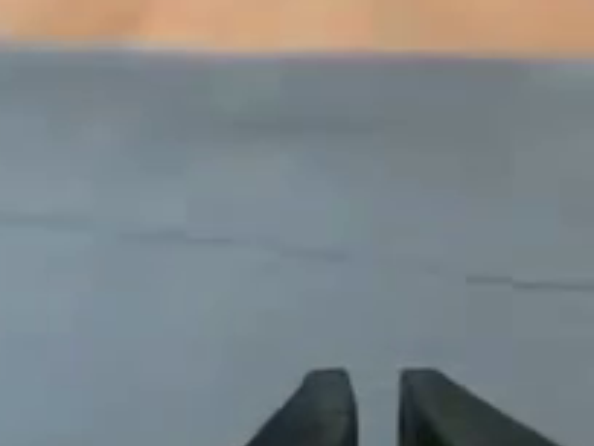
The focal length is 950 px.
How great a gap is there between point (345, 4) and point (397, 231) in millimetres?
68

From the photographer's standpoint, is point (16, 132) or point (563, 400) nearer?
point (563, 400)

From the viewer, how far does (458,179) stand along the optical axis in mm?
194

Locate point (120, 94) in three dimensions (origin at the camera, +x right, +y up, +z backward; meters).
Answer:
(-0.040, 0.029, -0.214)

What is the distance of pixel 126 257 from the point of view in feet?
0.61

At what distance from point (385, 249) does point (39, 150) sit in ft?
0.26

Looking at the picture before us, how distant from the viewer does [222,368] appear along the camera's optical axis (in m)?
0.17

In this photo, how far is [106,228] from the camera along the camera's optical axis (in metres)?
0.19

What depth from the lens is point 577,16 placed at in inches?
8.74

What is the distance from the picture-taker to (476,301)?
0.18m

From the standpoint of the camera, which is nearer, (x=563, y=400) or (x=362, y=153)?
(x=563, y=400)

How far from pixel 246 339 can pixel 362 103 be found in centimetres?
6.3

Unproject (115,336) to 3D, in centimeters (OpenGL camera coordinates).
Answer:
(-3.4, -2.1, -17.6)

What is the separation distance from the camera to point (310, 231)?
188mm

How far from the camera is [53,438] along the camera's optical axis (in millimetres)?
165

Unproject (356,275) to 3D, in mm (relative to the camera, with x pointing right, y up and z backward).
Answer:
(11, -10, -181)

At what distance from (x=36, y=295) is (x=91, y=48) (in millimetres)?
69

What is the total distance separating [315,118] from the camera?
207 millimetres

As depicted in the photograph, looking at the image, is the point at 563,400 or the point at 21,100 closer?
the point at 563,400

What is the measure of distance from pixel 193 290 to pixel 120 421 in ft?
0.10
